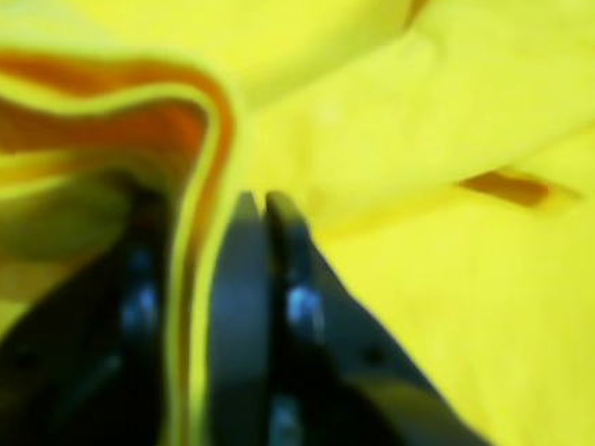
The camera is separated from the spot at pixel (185, 240) by 4.0 inches.
The direct distance between the spot at pixel (229, 114) and the spot at pixel (185, 240) works out to 0.8 inches.
Depth-wise, of the spot at pixel (229, 114) and the spot at pixel (373, 360), the nearer is the spot at pixel (373, 360).
Seen from the camera, the spot at pixel (128, 255) lies at a depth of 3.9 inches.
The distance from the camera to the spot at pixel (251, 305) is 3.8 inches.
